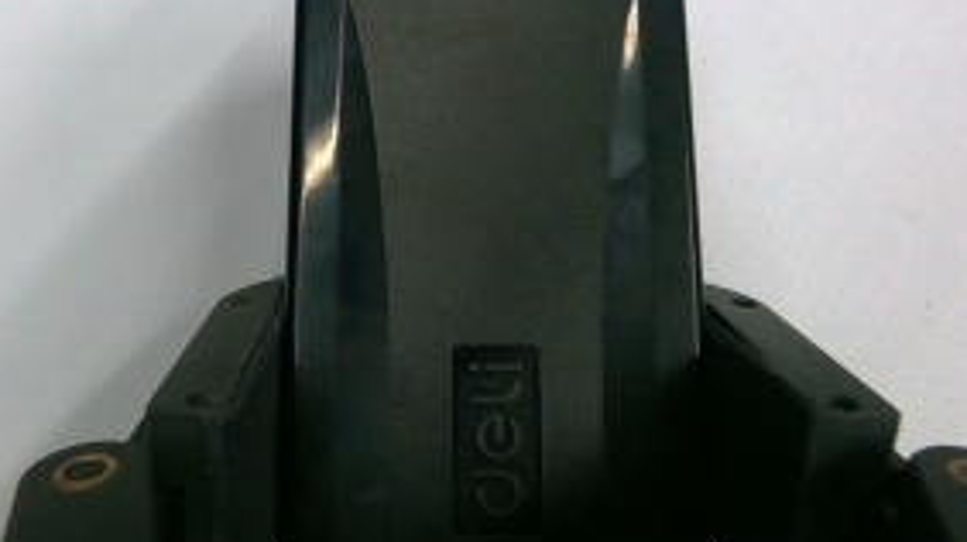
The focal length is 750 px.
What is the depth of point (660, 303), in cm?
8.0
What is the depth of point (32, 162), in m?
0.124
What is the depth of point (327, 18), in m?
0.085
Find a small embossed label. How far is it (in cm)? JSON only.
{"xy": [495, 368], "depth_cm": 7.8}
